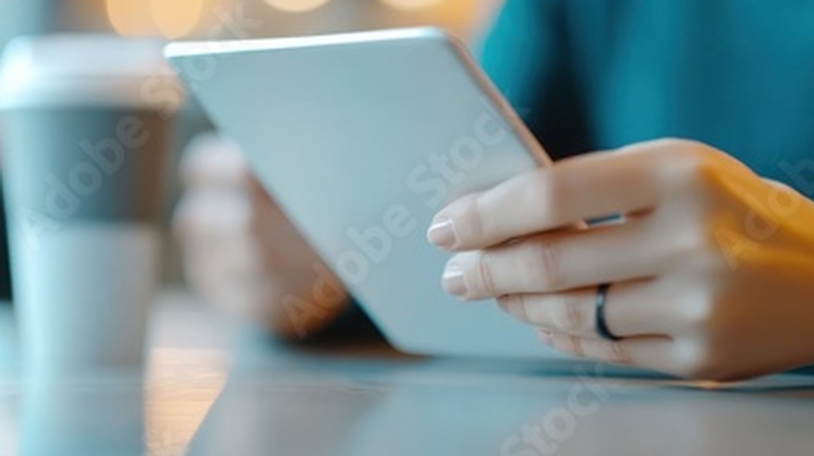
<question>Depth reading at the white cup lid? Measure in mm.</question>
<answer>868</answer>
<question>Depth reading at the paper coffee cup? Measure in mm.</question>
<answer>876</answer>
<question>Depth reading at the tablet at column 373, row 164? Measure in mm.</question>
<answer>855</answer>
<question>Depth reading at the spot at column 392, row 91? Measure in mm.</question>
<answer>806</answer>
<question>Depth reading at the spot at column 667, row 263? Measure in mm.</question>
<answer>818</answer>
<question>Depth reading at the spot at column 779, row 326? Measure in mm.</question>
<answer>835</answer>
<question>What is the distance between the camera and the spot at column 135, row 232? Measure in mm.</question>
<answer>893</answer>
